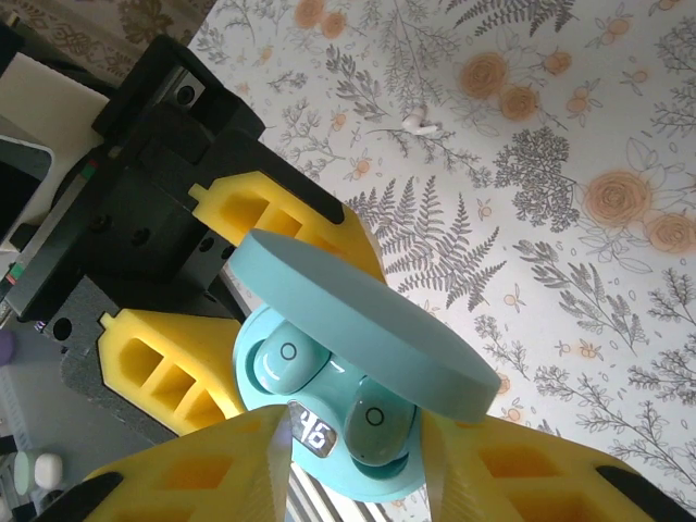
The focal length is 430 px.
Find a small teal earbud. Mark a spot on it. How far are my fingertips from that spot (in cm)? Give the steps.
Where the fingertips would meet: at (356, 422), depth ≈ 9.3 cm
Small teal earbud: at (288, 358), depth ≈ 9.9 cm
Ahead = object depth − fingertip depth = 9.9 − 9.3 = 0.6 cm
Right of the fingertips ≈ -1.6 cm
Down from the fingertips ≈ -1.3 cm
Total distance = √(ahead² + right² + down²) = √(0.6² + (-1.6)² + (-1.3)²) = 2.1 cm
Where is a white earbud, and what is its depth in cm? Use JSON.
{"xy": [411, 124], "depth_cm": 37.7}
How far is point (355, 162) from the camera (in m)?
0.41
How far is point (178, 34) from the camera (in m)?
0.61
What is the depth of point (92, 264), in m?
0.12
